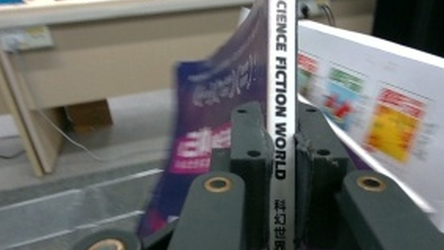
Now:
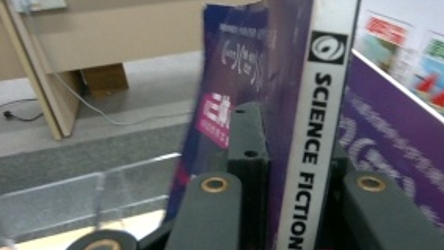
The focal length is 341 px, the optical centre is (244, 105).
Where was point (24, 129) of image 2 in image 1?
[4, 167]
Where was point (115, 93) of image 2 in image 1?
[99, 129]
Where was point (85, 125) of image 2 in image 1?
[67, 161]
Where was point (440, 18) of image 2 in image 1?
[335, 52]
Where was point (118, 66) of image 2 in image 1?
[102, 102]
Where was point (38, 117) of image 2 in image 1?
[19, 154]
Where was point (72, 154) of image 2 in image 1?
[53, 191]
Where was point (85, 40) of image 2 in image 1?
[70, 77]
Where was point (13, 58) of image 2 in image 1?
out of view
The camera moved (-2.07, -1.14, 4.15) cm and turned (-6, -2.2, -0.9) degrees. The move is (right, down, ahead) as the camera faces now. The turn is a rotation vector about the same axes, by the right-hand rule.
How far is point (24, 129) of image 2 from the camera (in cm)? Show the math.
Same point in image 1: (4, 167)
Lens distortion: small
Corrected for the turn = (4, 167) rotated by (6, 2.2, 0.9) degrees = (25, 126)
Shift in y = 126 - 129 = -3 px, too small to triangulate
Depth ≈ 161.9 cm
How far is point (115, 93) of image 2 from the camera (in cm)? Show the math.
Same point in image 1: (99, 129)
Lens distortion: small
Corrected for the turn = (99, 129) rotated by (6, 2.2, 0.9) degrees = (114, 91)
Shift in y = 91 - 93 = -2 px, too small to triangulate
Depth ≈ 186.7 cm
